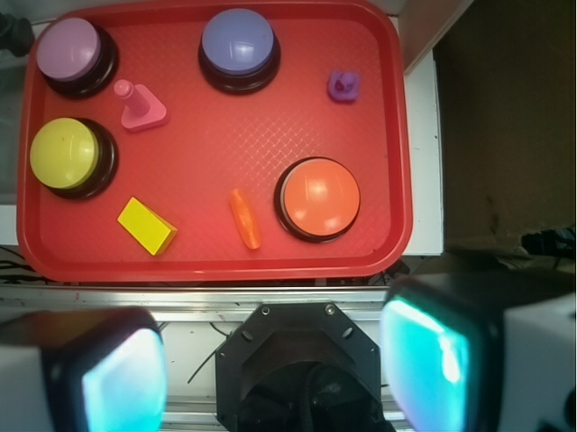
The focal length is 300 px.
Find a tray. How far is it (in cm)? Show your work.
Location: (388, 134)
Endpoints: (20, 144), (406, 136)
Span in pixels = √((406 − 20)² + (144 − 136)²) = 386 px
Physical span ≈ 40.9 cm
Depth = focal length × physical span ÷ span in pixels = 300 × 40.9 ÷ 386 = 31.8 cm
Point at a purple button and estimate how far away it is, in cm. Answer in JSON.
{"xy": [238, 49], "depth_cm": 28.3}
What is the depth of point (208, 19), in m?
0.32
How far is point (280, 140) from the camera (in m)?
0.31
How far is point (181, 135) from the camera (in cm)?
31.2
